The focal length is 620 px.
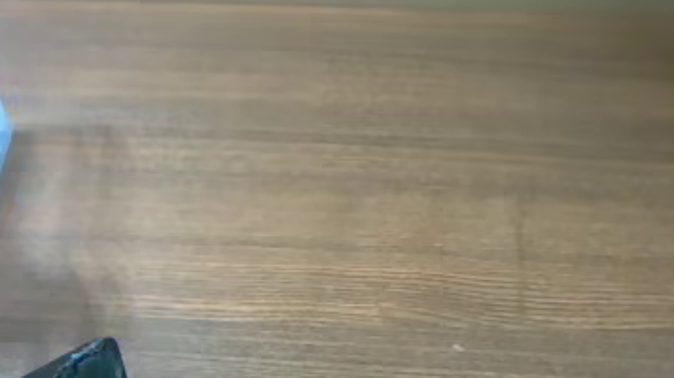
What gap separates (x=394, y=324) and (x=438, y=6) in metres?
0.381

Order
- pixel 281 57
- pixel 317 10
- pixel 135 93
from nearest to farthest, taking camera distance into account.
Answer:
pixel 135 93, pixel 281 57, pixel 317 10

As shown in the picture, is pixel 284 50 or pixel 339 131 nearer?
pixel 339 131

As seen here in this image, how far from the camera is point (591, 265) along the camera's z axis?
0.325 metres

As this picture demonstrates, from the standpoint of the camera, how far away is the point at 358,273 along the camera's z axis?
337mm

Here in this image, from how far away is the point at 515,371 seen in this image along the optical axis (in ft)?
0.924

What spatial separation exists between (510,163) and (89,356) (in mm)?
344

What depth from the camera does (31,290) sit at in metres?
0.348

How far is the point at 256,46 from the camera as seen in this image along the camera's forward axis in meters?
0.546

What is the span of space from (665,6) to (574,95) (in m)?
0.195

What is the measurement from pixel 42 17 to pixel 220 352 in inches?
17.56

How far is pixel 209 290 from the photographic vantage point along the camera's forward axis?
337 millimetres

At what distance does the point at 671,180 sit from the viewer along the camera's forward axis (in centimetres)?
37.4

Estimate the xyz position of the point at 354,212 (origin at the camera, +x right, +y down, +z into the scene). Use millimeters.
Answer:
(12, 14, 374)

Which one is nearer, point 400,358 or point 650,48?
point 400,358

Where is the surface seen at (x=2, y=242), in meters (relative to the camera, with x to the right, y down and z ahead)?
(-0.182, 0.029, 0.376)

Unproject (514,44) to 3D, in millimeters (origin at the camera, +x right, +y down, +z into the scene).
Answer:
(159, -130, 528)

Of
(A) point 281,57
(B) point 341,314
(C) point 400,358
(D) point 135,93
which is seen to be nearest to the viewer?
(C) point 400,358

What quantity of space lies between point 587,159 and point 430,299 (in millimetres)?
164

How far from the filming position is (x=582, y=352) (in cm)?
28.6

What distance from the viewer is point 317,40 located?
1.807 feet

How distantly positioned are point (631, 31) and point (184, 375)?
48.1cm
